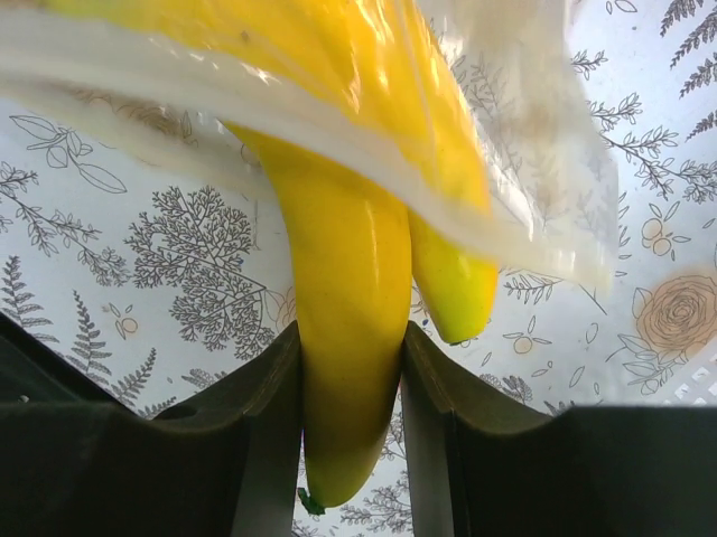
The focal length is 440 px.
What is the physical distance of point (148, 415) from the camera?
222mm

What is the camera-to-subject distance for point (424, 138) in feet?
0.408

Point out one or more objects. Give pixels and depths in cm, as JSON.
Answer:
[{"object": "yellow banana", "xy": [342, 369], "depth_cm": 12.6}]

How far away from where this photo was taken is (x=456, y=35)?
0.547 feet

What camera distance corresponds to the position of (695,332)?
0.212 metres

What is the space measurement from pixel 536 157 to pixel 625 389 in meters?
0.131

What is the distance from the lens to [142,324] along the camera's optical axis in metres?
0.205

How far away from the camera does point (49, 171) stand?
18.1 centimetres

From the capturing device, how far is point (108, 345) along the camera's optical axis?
20.8 centimetres

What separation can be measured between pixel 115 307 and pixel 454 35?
186 mm

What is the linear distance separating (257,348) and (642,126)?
0.194m

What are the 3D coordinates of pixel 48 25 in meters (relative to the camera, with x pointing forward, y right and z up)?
(0.158, -0.113, 0.090)

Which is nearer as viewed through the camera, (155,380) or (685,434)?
(685,434)

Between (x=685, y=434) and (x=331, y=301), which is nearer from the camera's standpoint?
(x=685, y=434)

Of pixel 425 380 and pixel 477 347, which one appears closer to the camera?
pixel 425 380

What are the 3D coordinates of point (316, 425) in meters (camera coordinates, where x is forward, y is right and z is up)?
(0.133, -0.013, -0.046)

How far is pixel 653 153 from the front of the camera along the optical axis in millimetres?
183

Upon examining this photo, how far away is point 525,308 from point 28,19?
0.231 meters
